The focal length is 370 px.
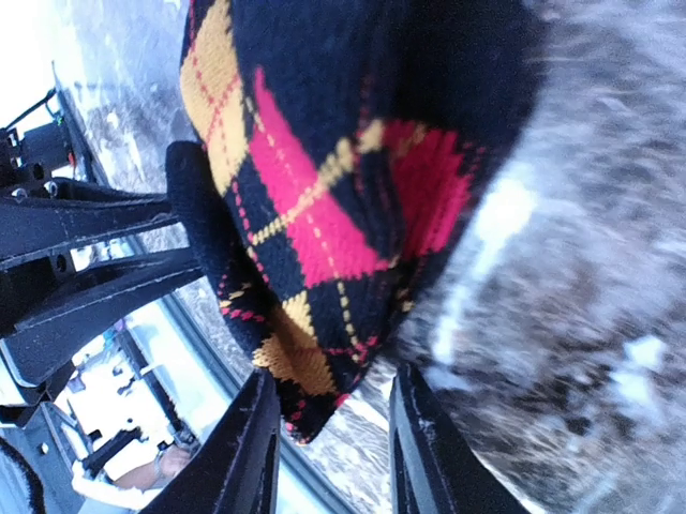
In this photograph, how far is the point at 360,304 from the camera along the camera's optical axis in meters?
0.072

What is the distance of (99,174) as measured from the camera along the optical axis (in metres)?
0.311

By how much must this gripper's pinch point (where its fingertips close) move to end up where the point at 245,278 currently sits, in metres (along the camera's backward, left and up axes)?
(-0.019, 0.025, 0.024)

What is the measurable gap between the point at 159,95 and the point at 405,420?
14.8 centimetres

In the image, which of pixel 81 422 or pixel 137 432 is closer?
pixel 137 432

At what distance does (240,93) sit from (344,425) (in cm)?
11.6

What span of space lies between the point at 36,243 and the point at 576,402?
0.135 meters

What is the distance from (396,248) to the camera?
0.061 metres

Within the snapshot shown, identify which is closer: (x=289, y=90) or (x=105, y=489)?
(x=289, y=90)

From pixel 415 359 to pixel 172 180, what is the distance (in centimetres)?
8.4

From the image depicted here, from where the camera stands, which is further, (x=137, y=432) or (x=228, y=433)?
(x=137, y=432)

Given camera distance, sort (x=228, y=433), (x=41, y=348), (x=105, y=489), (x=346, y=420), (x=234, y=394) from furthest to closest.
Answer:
(x=105, y=489)
(x=234, y=394)
(x=346, y=420)
(x=41, y=348)
(x=228, y=433)

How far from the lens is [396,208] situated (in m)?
0.058

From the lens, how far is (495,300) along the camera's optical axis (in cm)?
6.2

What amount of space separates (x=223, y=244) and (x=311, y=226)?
0.130ft

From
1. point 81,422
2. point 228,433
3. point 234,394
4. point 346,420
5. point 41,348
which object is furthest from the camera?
point 81,422

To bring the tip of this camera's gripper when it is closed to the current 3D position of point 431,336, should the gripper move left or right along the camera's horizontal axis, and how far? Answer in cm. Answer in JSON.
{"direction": "right", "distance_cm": 2.1}

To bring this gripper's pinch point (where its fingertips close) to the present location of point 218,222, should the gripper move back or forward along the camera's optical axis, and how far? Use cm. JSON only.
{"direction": "forward", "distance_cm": 1.9}

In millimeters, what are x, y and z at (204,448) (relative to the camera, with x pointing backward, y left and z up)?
(-50, 20, -30)

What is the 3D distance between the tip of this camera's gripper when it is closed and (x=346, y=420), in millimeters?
53

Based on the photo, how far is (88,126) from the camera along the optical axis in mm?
283

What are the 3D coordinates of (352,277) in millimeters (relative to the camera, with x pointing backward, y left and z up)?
(-69, -4, -4)

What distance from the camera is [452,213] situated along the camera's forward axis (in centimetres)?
6.1

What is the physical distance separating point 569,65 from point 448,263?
1.61 inches

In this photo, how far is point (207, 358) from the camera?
0.797 ft

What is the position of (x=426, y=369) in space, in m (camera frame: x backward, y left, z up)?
(-0.083, -0.022, -0.027)

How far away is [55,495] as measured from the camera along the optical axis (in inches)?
100.38
